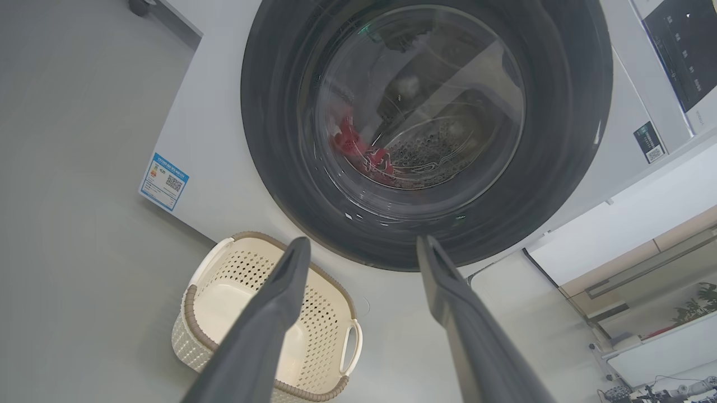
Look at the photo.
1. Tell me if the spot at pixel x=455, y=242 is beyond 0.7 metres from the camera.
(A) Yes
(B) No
B
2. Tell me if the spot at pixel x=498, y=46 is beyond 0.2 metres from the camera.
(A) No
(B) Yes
B
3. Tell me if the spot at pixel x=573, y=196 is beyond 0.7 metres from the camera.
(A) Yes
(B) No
B
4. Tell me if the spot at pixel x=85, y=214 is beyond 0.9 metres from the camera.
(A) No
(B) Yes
A
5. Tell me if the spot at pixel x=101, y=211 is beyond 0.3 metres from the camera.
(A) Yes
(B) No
A
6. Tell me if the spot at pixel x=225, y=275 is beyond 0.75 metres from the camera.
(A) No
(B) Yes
A
